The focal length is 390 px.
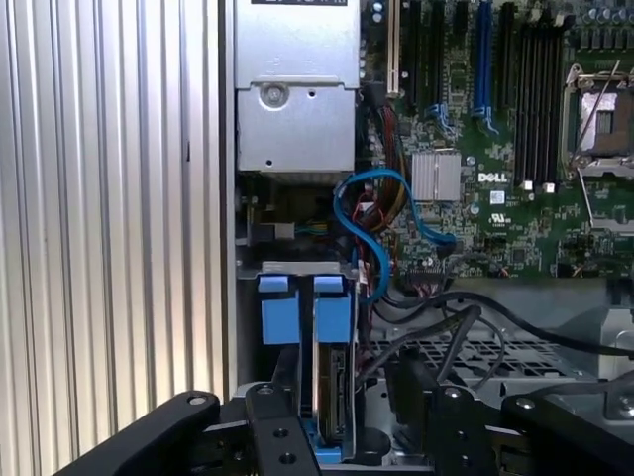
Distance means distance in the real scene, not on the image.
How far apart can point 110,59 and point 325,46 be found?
0.834ft

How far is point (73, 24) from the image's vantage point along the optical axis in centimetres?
35.4

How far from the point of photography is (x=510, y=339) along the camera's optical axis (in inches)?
14.68

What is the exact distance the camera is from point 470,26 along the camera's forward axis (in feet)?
1.125

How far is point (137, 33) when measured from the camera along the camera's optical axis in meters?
0.357

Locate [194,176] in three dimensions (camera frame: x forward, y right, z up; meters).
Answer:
(0.367, -0.114, 0.063)

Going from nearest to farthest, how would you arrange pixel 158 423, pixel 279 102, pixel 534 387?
1. pixel 158 423
2. pixel 279 102
3. pixel 534 387

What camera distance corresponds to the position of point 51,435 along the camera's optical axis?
1.243 ft

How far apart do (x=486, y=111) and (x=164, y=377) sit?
386mm

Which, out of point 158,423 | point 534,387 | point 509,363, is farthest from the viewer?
point 509,363

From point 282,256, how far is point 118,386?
250mm

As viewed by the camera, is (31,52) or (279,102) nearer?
(279,102)

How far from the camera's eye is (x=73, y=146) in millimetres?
360

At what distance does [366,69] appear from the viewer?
344 mm

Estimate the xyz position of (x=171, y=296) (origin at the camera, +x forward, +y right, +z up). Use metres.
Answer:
(0.374, -0.138, -0.050)

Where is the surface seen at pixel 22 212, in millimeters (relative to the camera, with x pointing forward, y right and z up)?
(364, -276, 29)

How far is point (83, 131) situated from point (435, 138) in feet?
1.059

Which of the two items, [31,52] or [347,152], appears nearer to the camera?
[347,152]

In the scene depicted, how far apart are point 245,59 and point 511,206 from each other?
0.275 meters

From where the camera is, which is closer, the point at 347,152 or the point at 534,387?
the point at 347,152

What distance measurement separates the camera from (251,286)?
0.241m

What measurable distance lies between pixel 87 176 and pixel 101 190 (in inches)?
0.72

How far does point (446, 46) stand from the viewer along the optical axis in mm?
345
